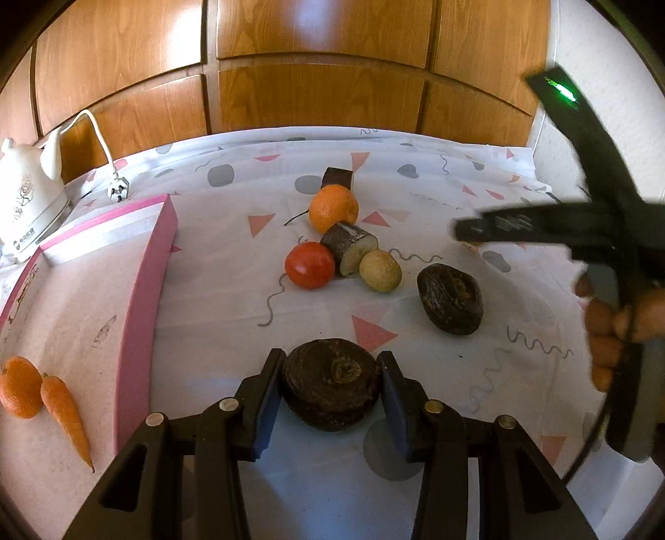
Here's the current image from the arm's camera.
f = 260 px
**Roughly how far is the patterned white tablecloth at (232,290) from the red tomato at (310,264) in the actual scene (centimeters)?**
Around 5.1 cm

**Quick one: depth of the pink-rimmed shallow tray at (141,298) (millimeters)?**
Around 107 mm

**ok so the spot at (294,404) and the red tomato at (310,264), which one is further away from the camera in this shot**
The red tomato at (310,264)

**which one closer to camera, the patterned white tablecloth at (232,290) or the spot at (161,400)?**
The spot at (161,400)

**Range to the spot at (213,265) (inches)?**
Around 6.5 in

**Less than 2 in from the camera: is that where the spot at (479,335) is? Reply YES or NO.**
NO

